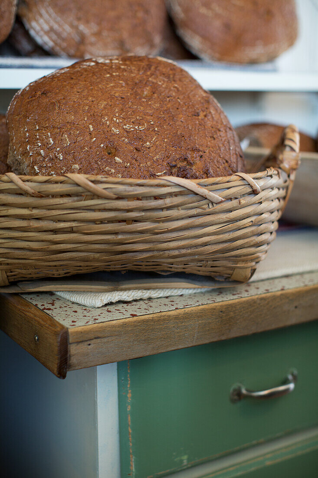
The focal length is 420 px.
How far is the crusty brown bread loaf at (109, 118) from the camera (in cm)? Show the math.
Edge pixels: (7, 128), (234, 130)
True size: about 31.8 cm
Size in the image = sqrt((234 - 7)^2 + (130 - 128)^2) = 227 px
Depth = focal length * true size / size in the image = 420 * 31.8 / 227 = 58.8 cm
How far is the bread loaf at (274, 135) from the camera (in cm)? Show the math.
Edge pixels: (235, 130), (317, 143)
True size: about 25.6 cm
Size in the image = sqrt((317 - 235)^2 + (143 - 130)^2) = 83 px
Depth = focal length * true size / size in the image = 420 * 25.6 / 83 = 129.5 cm
